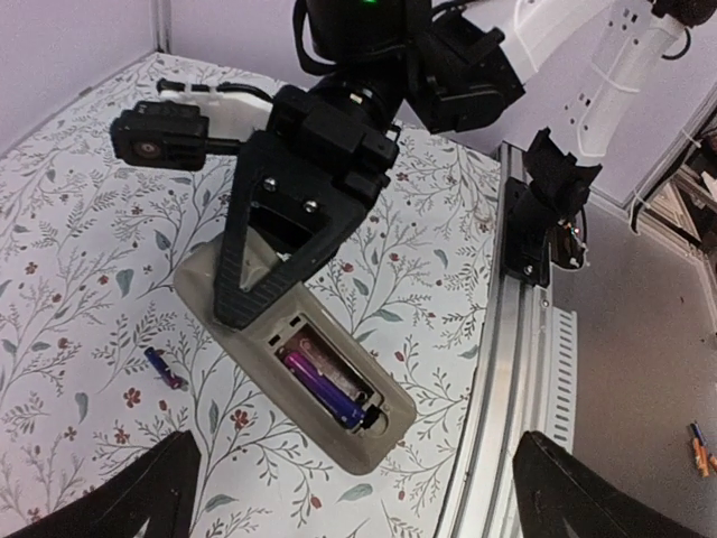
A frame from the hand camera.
Compare the depth of the remote control near column 260, row 350 and the surface at column 133, row 395. Which is farther? Format: JSON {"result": "surface at column 133, row 395"}
Estimate the camera's range to the surface at column 560, row 395. Measure in mm. Format: JSON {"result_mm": 354}
Say the depth of the surface at column 671, row 293. Measure in mm. Format: JSON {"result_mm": 503}
How much distance separates the camera from the aluminium rail near column 493, row 371 in mm? Format: JSON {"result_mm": 358}
